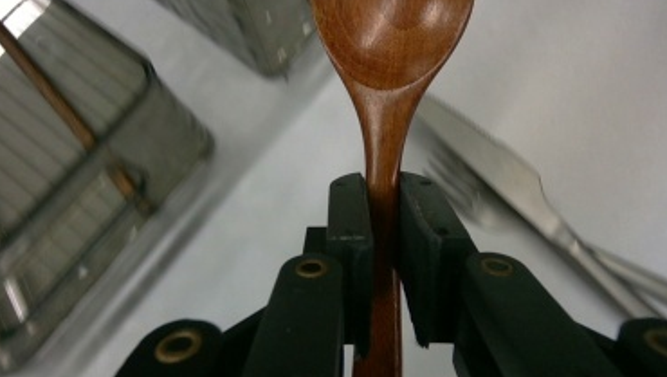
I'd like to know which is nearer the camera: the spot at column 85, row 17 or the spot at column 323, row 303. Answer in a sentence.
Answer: In the comparison between the spot at column 85, row 17 and the spot at column 323, row 303, the closer to the camera is the spot at column 323, row 303.
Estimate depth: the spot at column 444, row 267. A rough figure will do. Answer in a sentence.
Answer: The depth of the spot at column 444, row 267 is 0.08 m.
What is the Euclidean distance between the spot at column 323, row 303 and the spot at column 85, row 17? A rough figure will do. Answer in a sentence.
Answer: The actual distance between the spot at column 323, row 303 and the spot at column 85, row 17 is close to 0.24 m.
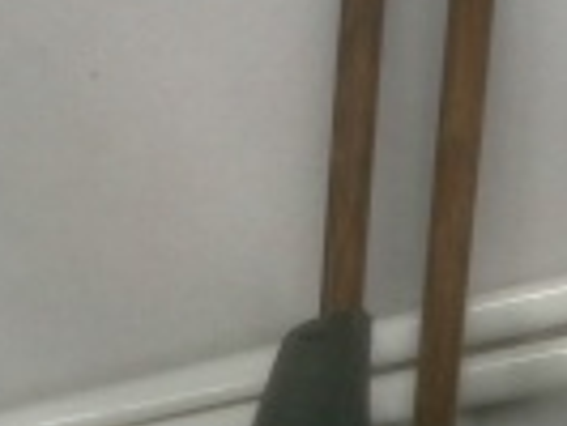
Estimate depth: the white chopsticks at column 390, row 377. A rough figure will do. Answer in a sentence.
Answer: The depth of the white chopsticks at column 390, row 377 is 0.13 m.
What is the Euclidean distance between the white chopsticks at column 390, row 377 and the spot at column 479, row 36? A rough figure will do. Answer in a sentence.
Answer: The actual distance between the white chopsticks at column 390, row 377 and the spot at column 479, row 36 is close to 0.05 m.
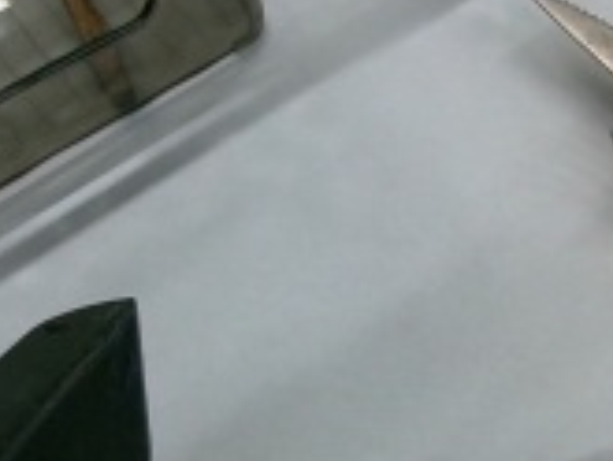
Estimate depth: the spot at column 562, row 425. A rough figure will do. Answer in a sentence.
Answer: The depth of the spot at column 562, row 425 is 0.19 m.
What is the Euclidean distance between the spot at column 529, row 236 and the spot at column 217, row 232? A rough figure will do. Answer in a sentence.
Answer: The actual distance between the spot at column 529, row 236 and the spot at column 217, row 232 is close to 0.08 m.
